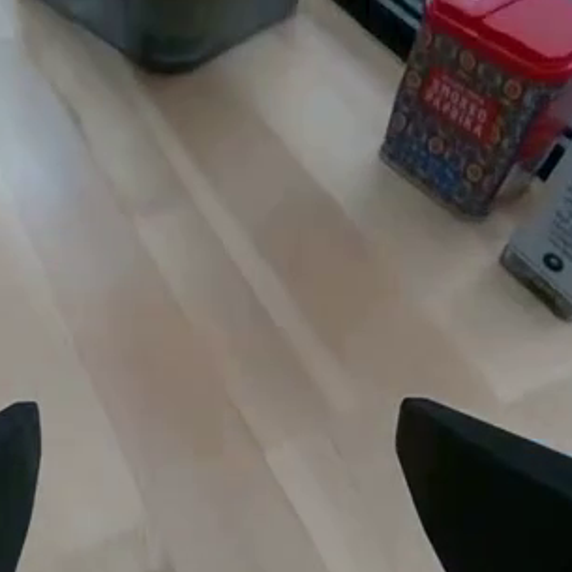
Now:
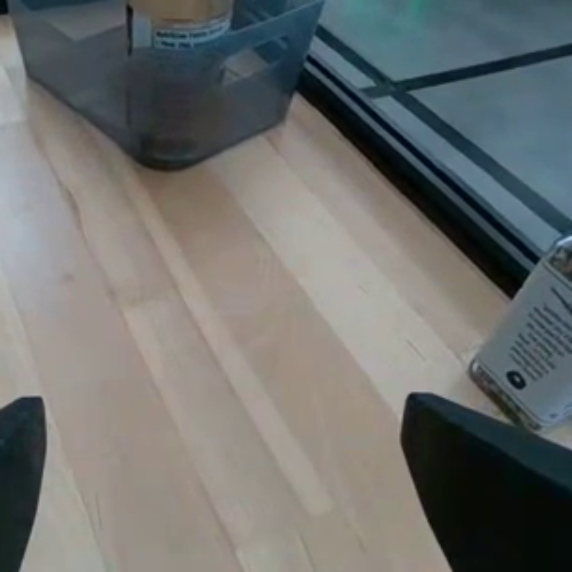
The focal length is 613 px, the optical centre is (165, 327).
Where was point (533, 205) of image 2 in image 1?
hidden
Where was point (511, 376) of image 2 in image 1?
[547, 258]
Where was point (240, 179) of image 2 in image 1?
[252, 77]
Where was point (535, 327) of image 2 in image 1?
out of view
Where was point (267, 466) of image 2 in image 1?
[292, 367]
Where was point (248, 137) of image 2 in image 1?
[256, 33]
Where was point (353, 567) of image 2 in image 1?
[386, 462]
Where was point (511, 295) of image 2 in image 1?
[547, 172]
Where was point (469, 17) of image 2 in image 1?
out of view
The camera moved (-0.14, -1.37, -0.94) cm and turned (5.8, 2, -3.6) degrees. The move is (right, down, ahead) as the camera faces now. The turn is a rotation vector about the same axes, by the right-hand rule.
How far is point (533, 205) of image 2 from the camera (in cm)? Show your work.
Same point in image 1: hidden, so can't triangulate
Estimated depth ≈ 178.0 cm
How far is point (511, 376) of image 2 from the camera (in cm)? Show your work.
Same point in image 1: (547, 258)
Lens distortion: small
Without the rotation = (547, 258) rotated by (-5.8, -2, 3.6) degrees = (518, 344)
Parallax in y = 344 − 376 = -32 px
Pixels from centre = 344 − 327 = 17 px
Depth = (focal length × move down − pixels from centre × move ahead) ÷ parallax = (613 × (-1.37) − 17 × (-0.94)) ÷ (-32) = (-839.81 − (-15.98)) ÷ (-32) = -823.83 ÷ (-32) = 25.7 cm
